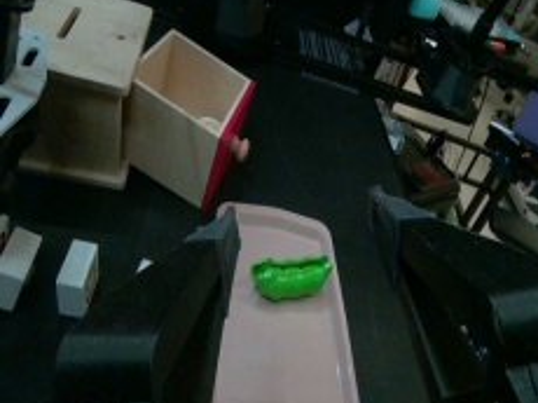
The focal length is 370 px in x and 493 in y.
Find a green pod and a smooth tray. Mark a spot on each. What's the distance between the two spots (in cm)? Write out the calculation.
Green pod: at (291, 279), depth: about 38.9 cm
Smooth tray: at (286, 378), depth: about 35.5 cm
Gap across the image: about 6.4 cm
Depth gap = 38.9 - 35.5 = 3.4 cm
Total distance = sqrt(gap across the image^2 + depth gap^2) = sqrt(6.4^2 + 3.4^2) = 7.2 cm
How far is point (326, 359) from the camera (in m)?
0.379
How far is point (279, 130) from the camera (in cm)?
59.2
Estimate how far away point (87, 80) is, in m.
0.356
